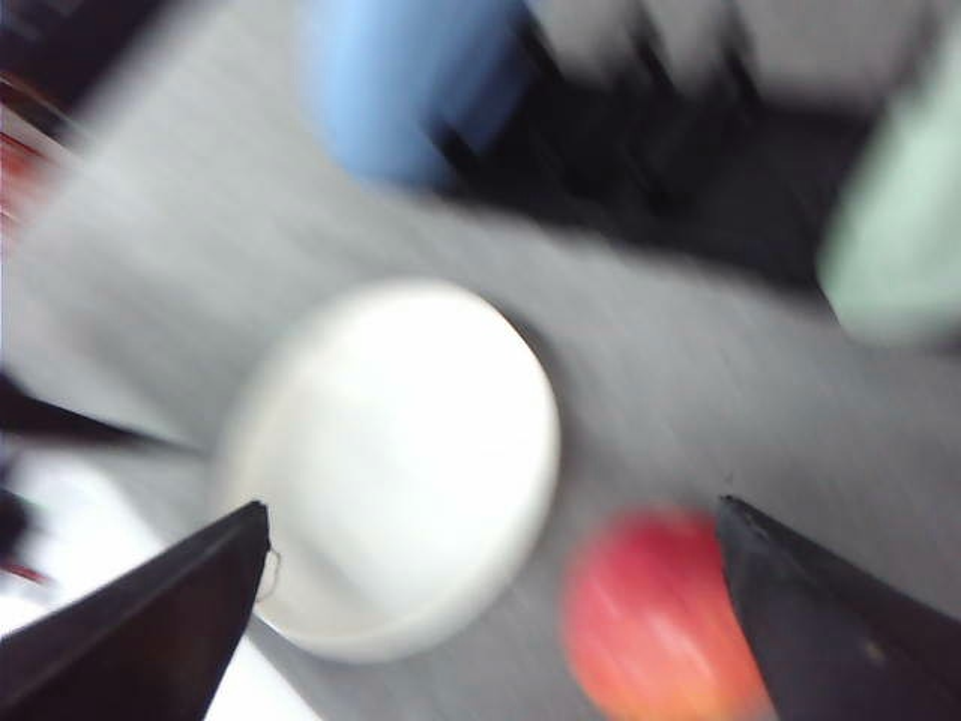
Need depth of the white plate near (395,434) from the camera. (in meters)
I'd say 0.385 m.
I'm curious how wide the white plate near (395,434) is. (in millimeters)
Best guess: 190 mm.
